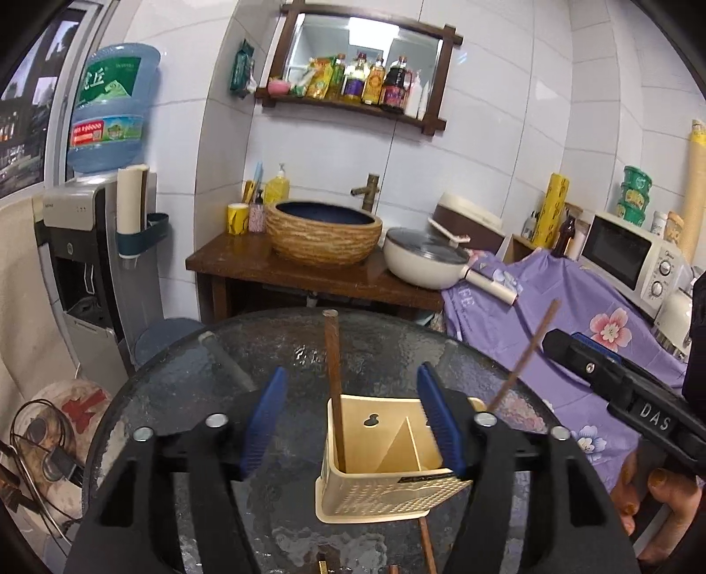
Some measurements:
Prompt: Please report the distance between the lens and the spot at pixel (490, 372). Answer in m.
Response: about 0.509 m

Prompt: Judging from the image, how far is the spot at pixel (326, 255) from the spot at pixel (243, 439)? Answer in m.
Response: about 0.706 m

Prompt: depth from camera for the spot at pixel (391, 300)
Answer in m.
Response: about 0.773 m

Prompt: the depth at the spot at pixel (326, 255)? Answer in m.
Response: about 0.756 m

